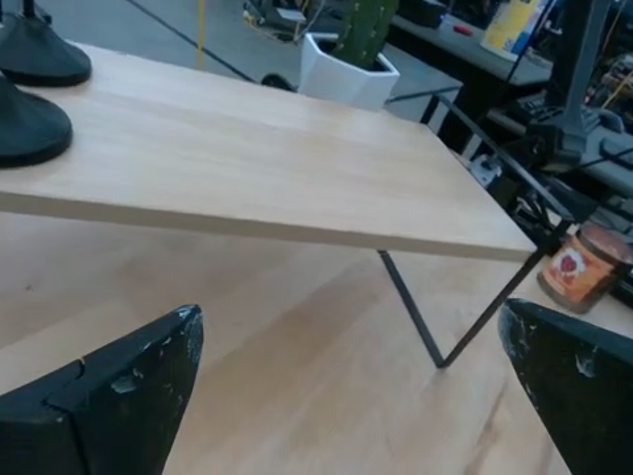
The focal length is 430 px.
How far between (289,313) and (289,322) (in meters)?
0.01

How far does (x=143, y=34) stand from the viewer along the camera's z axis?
10.405 ft

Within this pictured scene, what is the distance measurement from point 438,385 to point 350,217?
20.8cm

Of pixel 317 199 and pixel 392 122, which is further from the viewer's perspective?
pixel 392 122

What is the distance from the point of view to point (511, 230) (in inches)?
12.78

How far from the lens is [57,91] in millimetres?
258

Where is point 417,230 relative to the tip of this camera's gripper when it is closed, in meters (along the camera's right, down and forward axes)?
(0.057, -0.025, 0.169)

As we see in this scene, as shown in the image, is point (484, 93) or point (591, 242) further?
point (484, 93)

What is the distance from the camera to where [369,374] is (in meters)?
0.37

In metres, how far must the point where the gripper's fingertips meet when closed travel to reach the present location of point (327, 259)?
0.36

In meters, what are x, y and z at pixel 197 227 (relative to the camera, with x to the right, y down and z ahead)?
(-0.062, -0.005, 0.222)

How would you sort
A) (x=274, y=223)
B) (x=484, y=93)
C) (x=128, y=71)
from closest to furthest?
(x=274, y=223) → (x=128, y=71) → (x=484, y=93)

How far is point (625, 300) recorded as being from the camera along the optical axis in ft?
2.06

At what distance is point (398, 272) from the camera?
1.616ft

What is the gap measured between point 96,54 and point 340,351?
30.8cm

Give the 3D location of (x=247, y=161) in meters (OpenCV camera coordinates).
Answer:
(-0.044, -0.048, 0.272)

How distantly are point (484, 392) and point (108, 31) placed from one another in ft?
11.41

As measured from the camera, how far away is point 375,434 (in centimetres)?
32.4

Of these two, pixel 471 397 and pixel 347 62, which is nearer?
pixel 471 397

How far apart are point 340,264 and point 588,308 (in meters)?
0.35

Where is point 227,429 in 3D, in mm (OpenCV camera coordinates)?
(-61, 131, 289)

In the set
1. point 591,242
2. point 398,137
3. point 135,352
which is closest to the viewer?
point 135,352

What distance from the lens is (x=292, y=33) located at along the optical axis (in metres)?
4.68

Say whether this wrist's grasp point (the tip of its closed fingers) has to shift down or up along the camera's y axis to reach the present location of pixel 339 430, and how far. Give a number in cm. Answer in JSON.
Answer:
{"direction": "down", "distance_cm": 12.4}

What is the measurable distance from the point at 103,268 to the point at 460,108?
3.120ft

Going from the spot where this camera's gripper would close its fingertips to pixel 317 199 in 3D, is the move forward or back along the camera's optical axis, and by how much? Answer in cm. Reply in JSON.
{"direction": "forward", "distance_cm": 15.7}

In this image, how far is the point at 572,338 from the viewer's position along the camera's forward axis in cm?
8.2
